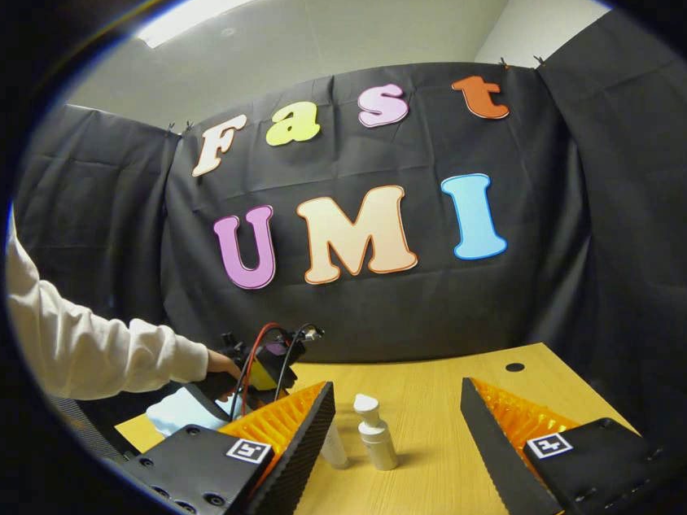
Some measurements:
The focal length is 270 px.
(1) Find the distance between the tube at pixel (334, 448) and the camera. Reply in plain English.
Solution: It's about 318 millimeters away.
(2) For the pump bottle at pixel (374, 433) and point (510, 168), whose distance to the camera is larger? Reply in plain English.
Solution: It's point (510, 168).
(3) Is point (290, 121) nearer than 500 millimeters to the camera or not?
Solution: no
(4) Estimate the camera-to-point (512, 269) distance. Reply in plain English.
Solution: Roughly 675 millimeters.
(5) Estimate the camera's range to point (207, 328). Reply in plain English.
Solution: About 994 millimeters from the camera.
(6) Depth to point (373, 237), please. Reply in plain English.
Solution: About 815 millimeters.
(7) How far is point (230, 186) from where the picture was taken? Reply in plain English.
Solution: Roughly 1020 millimeters from the viewpoint.
